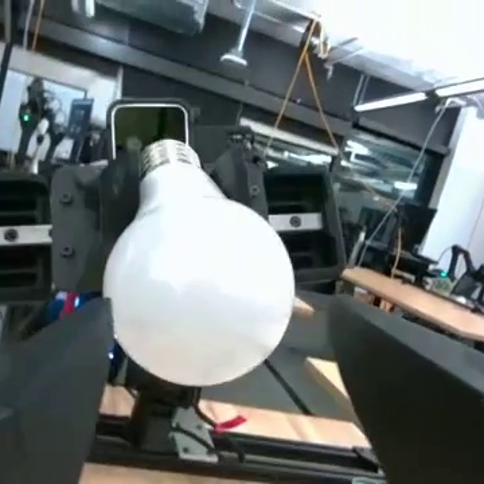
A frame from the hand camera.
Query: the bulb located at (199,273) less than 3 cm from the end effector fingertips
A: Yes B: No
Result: A
